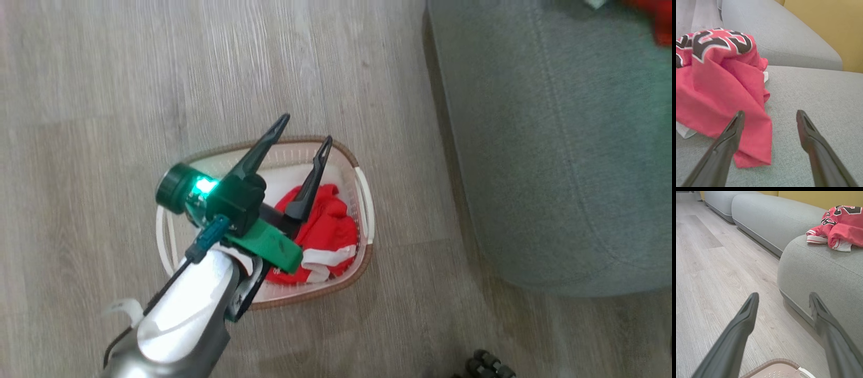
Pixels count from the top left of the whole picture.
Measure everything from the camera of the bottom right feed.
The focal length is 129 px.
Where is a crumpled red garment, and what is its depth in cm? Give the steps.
Position in the image: (848, 229)
Endpoints: (845, 252), (847, 206)
Span in the image = √((847 - 845)² + (252 - 206)²) = 46 px
Physical span ≈ 14.1 cm
Depth = focal length × physical span / span in the image = 129 × 14.1 / 46 = 39.5 cm
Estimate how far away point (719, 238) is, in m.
1.28
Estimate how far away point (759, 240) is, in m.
1.15
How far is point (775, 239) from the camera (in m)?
0.95
